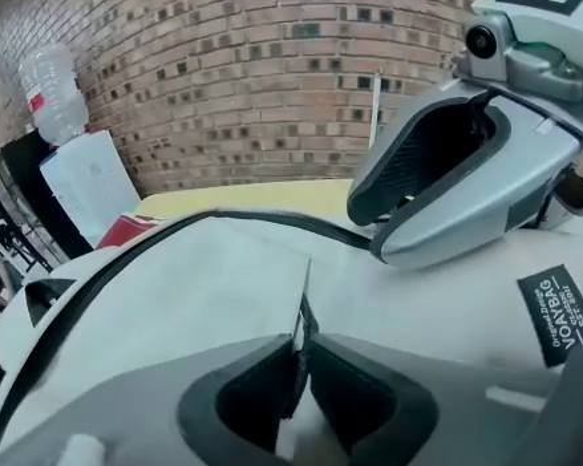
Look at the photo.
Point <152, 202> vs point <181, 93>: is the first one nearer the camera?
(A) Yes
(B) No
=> (A)
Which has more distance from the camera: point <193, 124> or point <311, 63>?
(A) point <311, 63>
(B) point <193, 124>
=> (B)
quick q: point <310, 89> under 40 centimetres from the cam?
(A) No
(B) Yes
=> (A)
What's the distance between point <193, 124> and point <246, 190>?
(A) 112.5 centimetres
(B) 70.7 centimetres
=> (B)
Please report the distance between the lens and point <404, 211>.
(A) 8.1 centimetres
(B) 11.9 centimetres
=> (A)
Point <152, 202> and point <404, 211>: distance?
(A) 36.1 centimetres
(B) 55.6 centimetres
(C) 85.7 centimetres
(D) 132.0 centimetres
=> (A)
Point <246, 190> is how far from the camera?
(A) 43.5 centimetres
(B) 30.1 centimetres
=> (B)
